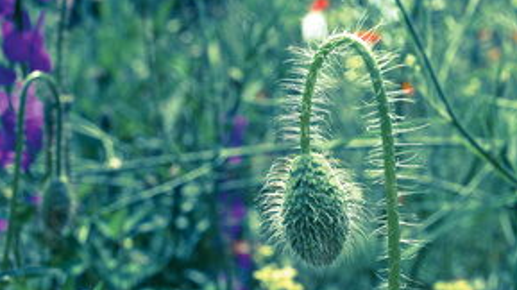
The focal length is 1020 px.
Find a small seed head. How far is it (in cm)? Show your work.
Pixel: (315, 210)
Edges: (310, 154), (321, 265)
Span in pixels = √((321 − 310)² + (265 − 154)²) = 112 px
Actual span ≈ 2.0 cm
Distance from the camera = focal length × actual span ÷ span in pixels = 1020 × 2.0 ÷ 112 = 18.2 cm
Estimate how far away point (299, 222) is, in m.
0.179
